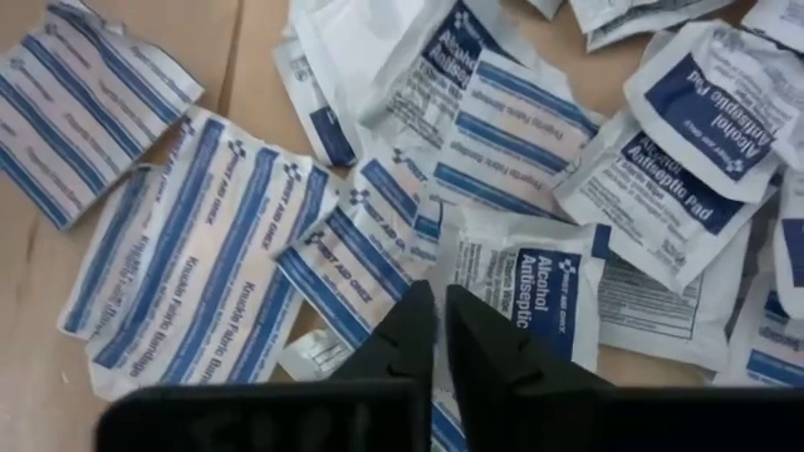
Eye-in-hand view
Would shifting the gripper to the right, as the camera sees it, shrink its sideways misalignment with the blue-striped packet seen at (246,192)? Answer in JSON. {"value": "no"}
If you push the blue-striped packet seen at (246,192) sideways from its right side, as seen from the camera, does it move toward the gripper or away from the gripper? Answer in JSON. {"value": "away from the gripper"}
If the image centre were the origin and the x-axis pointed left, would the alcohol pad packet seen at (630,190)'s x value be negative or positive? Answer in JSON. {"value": "negative"}
